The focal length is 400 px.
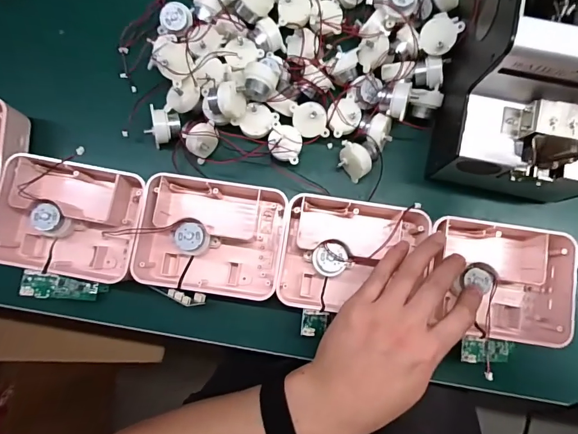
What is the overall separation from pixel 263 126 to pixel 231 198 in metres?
0.076

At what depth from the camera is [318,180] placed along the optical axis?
0.406 metres

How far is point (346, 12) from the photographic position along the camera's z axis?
1.346 feet

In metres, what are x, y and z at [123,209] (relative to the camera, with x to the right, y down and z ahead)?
(-0.153, -0.006, 0.375)

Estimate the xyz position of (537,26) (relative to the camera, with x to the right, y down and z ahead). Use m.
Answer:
(0.164, -0.126, 0.266)

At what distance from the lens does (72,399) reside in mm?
1005

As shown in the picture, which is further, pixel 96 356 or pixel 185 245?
pixel 96 356

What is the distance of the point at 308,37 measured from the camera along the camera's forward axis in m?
0.383

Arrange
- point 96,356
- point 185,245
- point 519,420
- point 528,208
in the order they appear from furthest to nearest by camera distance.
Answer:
1. point 519,420
2. point 96,356
3. point 528,208
4. point 185,245

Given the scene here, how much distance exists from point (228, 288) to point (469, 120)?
252 mm

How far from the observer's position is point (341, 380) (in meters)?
0.295

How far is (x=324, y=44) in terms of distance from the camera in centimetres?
40.7

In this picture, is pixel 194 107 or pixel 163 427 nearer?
pixel 163 427

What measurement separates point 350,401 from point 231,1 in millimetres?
372

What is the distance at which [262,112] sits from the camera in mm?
384

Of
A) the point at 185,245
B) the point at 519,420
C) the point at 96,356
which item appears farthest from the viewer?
the point at 519,420

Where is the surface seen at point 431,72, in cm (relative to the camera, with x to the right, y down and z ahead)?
(13.6, -13.7, 38.3)

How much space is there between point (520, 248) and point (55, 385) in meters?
1.023

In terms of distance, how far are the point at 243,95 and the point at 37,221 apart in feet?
0.696

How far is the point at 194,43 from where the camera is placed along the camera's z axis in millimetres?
379

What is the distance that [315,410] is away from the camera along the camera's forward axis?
0.964 feet

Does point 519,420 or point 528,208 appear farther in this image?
point 519,420

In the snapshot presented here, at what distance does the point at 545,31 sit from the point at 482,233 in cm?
17.2
